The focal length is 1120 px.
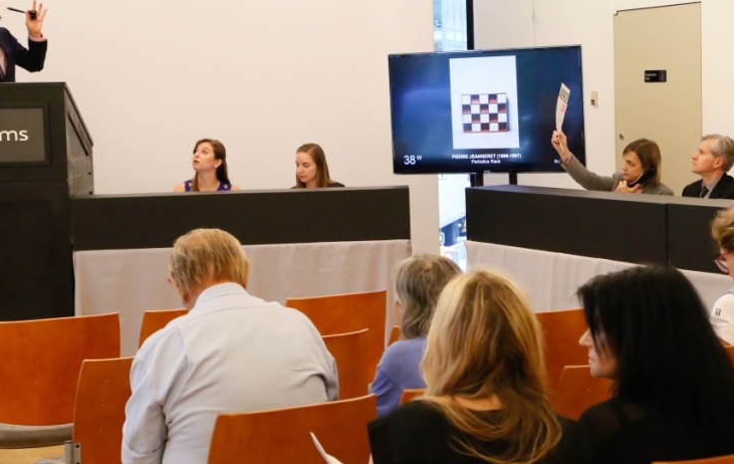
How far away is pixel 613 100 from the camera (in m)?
8.89

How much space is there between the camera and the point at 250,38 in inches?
344

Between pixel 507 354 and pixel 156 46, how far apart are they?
699cm

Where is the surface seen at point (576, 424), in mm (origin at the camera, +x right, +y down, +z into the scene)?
(384, 352, 2035)

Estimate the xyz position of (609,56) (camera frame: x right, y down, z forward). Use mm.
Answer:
(1934, -1396, 8843)

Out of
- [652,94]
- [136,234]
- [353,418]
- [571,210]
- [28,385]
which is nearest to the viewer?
[353,418]

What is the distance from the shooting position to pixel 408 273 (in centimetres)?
303

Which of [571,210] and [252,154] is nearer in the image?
[571,210]

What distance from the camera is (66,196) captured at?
241 inches

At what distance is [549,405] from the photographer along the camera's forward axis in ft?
6.62

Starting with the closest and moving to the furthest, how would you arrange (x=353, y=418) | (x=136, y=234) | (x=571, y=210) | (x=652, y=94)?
(x=353, y=418) → (x=571, y=210) → (x=136, y=234) → (x=652, y=94)

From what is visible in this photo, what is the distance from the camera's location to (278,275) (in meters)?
6.36

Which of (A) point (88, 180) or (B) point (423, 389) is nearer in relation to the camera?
(B) point (423, 389)

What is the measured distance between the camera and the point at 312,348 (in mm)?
2860

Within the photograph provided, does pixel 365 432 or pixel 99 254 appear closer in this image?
pixel 365 432

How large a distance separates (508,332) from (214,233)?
1.37 meters

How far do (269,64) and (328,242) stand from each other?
2.82 m

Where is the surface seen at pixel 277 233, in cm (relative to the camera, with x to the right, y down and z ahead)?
(-50, 1, 635)

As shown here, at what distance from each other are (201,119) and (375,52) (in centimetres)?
147

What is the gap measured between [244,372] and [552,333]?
135 cm

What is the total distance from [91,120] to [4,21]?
0.91 m

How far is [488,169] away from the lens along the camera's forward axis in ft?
22.7

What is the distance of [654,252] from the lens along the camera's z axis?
4770 mm
